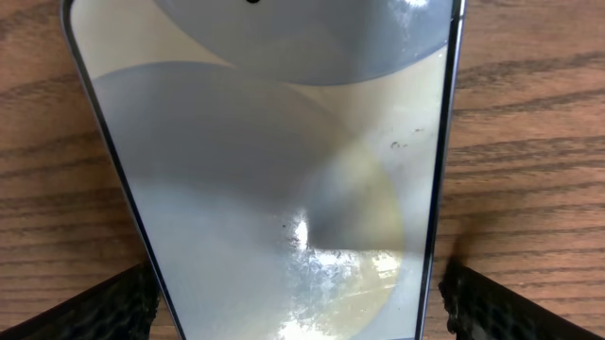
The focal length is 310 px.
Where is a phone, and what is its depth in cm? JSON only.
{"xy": [271, 100], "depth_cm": 6.4}
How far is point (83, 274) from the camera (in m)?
0.09
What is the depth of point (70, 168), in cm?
7.8
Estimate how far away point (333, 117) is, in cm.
6.5
